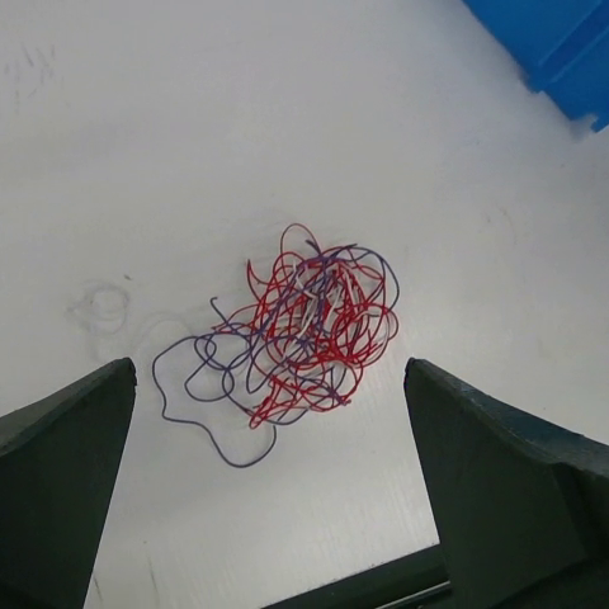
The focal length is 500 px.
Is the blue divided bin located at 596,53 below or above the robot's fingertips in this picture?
In the picture, the blue divided bin located at 596,53 is above the robot's fingertips.
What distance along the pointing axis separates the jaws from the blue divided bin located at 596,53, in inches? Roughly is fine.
It's 12 in.
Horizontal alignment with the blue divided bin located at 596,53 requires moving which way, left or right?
Right.
